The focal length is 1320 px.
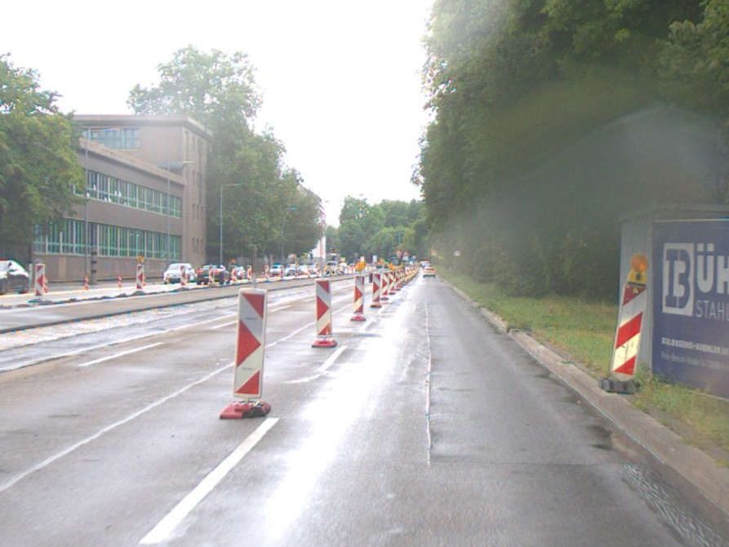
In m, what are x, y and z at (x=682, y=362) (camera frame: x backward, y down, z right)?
(-14.46, 0.95, 3.54)

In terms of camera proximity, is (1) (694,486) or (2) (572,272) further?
(2) (572,272)

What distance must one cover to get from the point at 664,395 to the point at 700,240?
183cm

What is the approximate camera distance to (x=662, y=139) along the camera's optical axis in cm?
2288

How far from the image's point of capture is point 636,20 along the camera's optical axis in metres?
30.9

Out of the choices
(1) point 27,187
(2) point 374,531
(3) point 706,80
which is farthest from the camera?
(1) point 27,187

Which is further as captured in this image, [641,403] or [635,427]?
[641,403]

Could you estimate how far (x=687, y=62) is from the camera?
23.0m

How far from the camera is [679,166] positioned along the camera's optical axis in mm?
23002

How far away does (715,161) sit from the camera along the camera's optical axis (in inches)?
876

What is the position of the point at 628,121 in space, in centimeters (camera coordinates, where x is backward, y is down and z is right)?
(-2813, -313, 569)

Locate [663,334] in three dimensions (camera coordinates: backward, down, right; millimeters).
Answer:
(-15085, 675, 3459)

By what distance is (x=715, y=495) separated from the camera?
29.1 feet

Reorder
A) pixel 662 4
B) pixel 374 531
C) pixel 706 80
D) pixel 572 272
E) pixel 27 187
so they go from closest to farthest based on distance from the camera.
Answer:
pixel 374 531, pixel 706 80, pixel 662 4, pixel 572 272, pixel 27 187

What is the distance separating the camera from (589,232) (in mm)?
43203

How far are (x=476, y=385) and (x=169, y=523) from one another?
29.5ft

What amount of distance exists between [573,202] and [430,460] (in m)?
33.6

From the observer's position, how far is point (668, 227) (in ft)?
49.1

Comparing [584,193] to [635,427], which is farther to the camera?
[584,193]

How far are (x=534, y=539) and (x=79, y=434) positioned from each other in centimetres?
578

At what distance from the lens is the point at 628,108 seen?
2788 centimetres

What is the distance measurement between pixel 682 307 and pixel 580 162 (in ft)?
98.3

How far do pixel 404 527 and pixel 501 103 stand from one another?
161ft
